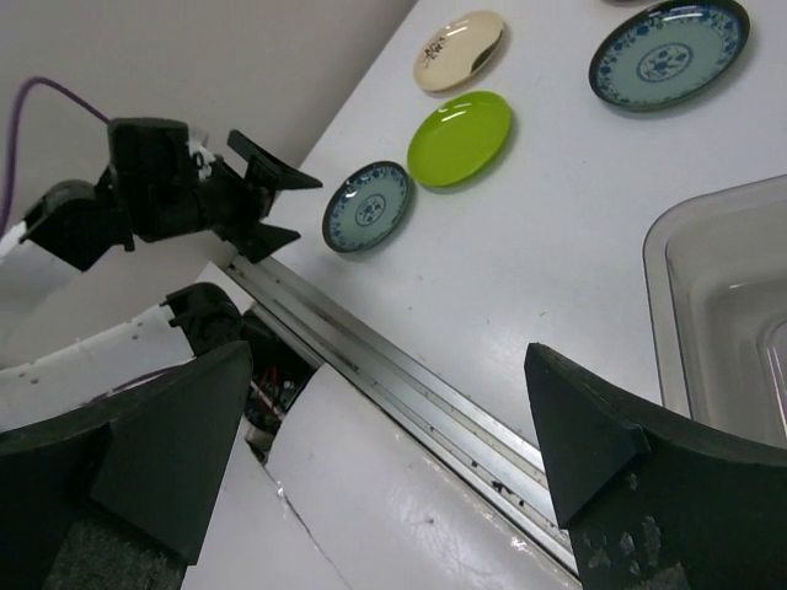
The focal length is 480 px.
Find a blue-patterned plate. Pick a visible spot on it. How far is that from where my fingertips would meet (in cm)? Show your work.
Where the fingertips would meet: pixel (385, 353), depth ≈ 14.9 cm
Blue-patterned plate: pixel (370, 203), depth ≈ 69.2 cm
Forward = object depth − fingertip depth = 69.2 − 14.9 = 54.3 cm
Right of the fingertips ≈ -4.2 cm
Down from the fingertips ≈ -14.5 cm
Distance = √(forward² + right² + down²) = √(54.3² + (-4.2)² + (-14.5)²) = 56.4 cm
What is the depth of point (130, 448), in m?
0.085
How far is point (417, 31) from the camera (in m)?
0.829
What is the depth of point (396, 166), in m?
0.679
